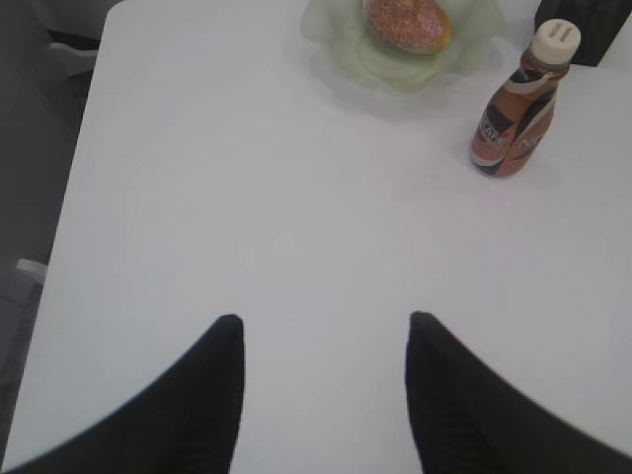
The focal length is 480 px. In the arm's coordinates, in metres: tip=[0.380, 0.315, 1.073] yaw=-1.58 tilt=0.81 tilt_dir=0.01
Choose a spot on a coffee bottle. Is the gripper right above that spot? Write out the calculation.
Coffee bottle: pixel (516, 118)
Going straight down, the gripper lands at: (329, 423)
Gap right in the image ≈ 0.162 m
Gap up in the image ≈ 0.238 m
Image right, in the arm's axes = (cos(yaw), sin(yaw)) = (cos(-1.58), sin(-1.58)) = (-0.009, -1.000)
Image up, in the arm's axes = (-sin(yaw), cos(yaw)) = (1.000, -0.009)
Move = gap right × image right + gap up × image up = 0.162 × (-0.009, -1.000) + 0.238 × (1.000, -0.009) = (0.237, -0.164) m
New position = tip + move = (0.380, 0.315) + (0.237, -0.164) = (0.617, 0.151) m
Distance to move = √(0.237² + (-0.164)²) = 0.288 m
Lined up (within 0.02 m)? 0.288 ≥ 0.02, so no
